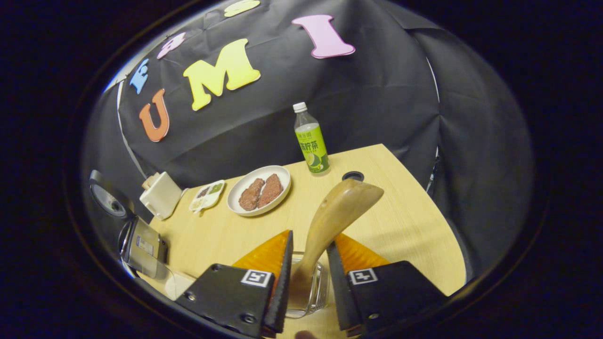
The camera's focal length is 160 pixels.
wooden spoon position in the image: (330, 226)
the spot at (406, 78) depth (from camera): 393 mm
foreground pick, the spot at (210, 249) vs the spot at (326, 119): the spot at (210, 249)
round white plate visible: yep
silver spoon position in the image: silver spoon not visible
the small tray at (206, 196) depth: 483 mm
